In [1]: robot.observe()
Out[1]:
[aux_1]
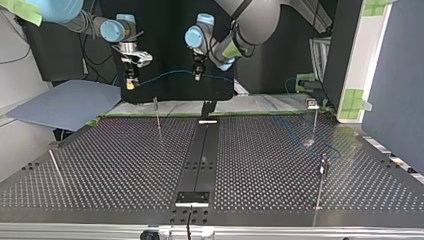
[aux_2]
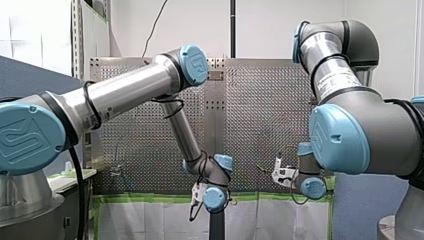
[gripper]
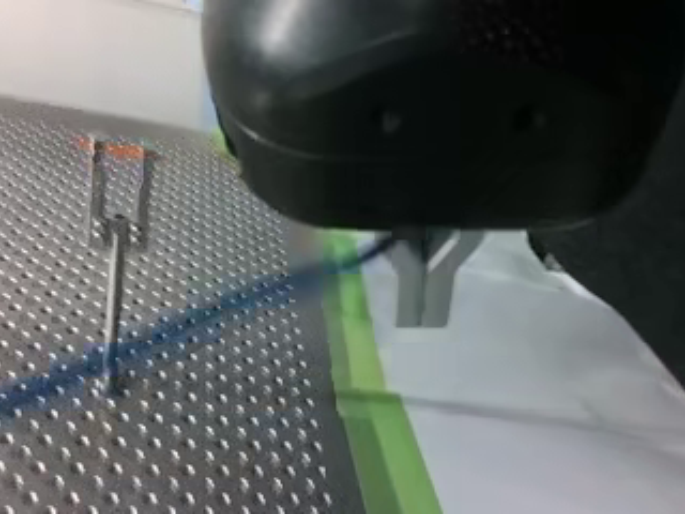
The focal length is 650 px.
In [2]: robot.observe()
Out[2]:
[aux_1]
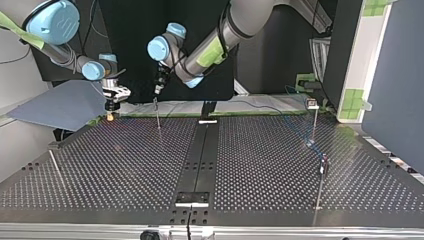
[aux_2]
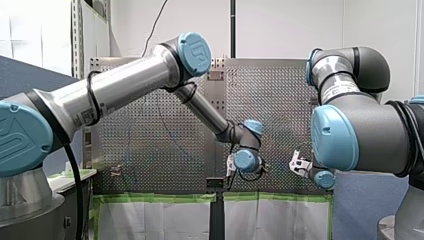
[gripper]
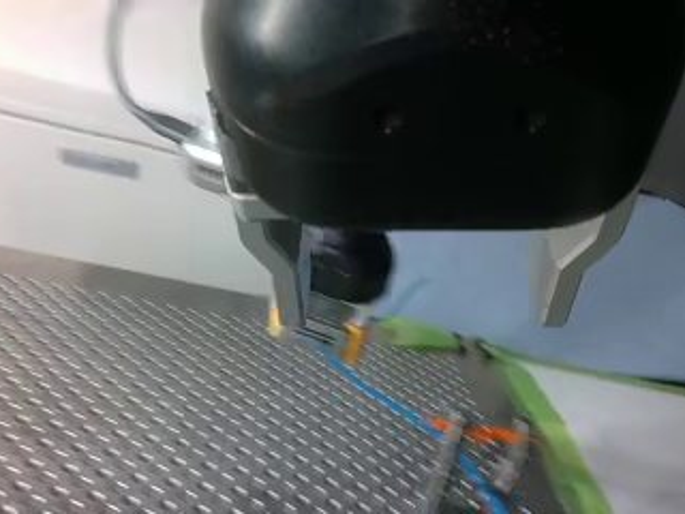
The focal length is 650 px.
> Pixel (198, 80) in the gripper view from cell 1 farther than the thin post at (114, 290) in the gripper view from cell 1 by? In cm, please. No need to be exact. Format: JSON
{"result_cm": 84}
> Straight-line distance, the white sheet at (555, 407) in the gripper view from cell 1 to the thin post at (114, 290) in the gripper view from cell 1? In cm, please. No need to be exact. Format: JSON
{"result_cm": 35}
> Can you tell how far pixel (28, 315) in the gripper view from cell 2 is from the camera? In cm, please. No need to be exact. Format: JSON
{"result_cm": 54}
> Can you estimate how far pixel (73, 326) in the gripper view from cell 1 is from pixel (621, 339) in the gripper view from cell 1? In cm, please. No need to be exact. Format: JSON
{"result_cm": 52}
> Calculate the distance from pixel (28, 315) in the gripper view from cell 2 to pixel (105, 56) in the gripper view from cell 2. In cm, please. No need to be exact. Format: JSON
{"result_cm": 67}
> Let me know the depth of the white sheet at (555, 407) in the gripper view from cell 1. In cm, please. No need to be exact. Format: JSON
{"result_cm": 52}
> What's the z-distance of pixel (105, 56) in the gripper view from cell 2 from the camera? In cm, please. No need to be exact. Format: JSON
{"result_cm": 109}
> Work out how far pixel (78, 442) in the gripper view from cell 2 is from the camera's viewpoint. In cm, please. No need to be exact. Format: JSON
{"result_cm": 41}
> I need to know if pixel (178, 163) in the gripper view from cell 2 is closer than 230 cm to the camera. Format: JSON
{"result": true}
